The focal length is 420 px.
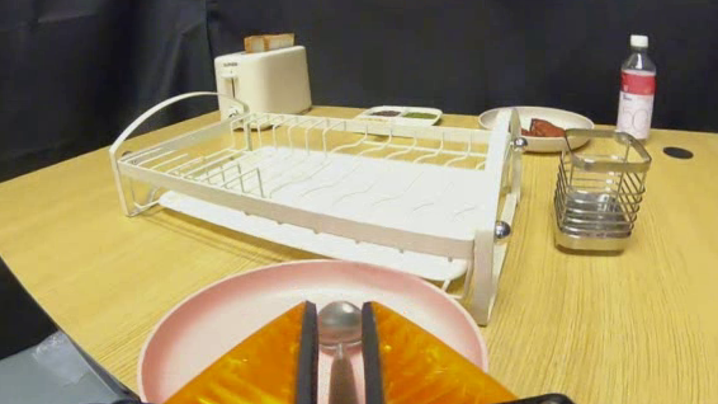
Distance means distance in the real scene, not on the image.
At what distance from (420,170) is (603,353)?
331 mm

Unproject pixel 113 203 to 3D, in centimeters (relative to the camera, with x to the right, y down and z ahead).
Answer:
(-30.6, 1.4, 46.0)

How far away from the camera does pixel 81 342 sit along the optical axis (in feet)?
0.816

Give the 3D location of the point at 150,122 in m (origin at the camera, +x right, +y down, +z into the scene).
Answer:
(-0.599, -0.243, 1.066)

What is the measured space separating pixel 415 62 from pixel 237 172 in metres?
0.544

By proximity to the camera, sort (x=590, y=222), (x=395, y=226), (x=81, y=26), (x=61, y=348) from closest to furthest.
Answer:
1. (x=395, y=226)
2. (x=590, y=222)
3. (x=81, y=26)
4. (x=61, y=348)

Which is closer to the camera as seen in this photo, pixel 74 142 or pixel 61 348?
pixel 74 142

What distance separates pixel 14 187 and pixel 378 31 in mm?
840

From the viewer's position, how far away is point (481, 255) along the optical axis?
0.230 metres

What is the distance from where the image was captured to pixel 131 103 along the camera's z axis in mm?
1026

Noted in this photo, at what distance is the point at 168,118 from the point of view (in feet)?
3.608

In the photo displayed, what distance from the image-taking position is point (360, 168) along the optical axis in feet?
1.705

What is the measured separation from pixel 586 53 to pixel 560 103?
129 millimetres

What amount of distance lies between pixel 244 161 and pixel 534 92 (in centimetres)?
58.9

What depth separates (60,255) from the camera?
0.349 meters

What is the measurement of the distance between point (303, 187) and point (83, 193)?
0.321 meters

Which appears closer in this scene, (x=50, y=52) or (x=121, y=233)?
(x=121, y=233)

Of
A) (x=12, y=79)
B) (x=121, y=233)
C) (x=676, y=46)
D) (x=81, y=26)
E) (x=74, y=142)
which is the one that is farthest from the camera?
(x=74, y=142)

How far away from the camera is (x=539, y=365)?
225 mm

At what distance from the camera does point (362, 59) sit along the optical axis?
0.929m

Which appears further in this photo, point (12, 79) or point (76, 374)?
point (76, 374)

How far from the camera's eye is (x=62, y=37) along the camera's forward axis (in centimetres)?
79.6

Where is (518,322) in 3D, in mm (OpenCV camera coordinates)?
(109, 98, 263)
